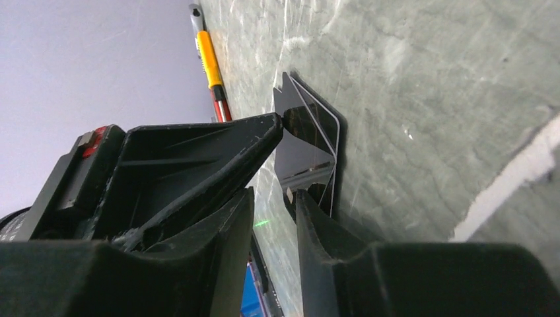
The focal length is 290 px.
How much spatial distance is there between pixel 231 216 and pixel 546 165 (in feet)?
0.28

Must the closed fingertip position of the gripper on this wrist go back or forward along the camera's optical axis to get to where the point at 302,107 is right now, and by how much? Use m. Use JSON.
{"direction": "back", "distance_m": 0.019}

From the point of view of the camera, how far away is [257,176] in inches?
11.96

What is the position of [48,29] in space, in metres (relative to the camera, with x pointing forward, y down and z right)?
(0.443, -0.199, -0.370)

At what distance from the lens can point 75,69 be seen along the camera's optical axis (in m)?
0.49

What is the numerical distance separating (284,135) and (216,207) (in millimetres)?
57

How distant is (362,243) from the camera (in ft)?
0.25

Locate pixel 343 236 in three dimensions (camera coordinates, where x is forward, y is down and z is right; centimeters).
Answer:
(8.3, 2.3, 1.7)

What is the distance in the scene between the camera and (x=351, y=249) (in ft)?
0.24

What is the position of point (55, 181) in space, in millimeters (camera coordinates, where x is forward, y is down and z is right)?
(127, 11, -103)

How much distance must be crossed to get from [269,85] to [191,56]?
17.34 inches

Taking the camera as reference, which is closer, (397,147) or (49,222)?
(397,147)

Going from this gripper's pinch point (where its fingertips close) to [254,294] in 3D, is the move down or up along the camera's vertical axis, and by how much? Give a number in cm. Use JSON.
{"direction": "down", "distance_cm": 30.5}

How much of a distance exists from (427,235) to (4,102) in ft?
2.20

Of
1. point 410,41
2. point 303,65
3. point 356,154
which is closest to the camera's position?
point 410,41

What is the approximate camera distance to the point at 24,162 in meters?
0.57

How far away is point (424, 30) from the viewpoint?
6.0 centimetres

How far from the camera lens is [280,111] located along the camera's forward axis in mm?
163

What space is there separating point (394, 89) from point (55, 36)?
57.4 centimetres

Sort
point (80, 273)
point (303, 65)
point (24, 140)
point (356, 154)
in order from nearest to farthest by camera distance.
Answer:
point (80, 273) < point (356, 154) < point (303, 65) < point (24, 140)

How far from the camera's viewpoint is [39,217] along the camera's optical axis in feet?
0.37

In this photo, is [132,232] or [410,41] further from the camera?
[132,232]

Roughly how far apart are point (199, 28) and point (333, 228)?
38.4 cm

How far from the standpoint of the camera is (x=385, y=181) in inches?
3.42

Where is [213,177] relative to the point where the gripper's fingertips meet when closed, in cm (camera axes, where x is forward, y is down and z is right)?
(-1.7, -0.9, -2.7)

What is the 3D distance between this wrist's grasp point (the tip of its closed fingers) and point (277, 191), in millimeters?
81

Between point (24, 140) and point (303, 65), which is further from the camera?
point (24, 140)
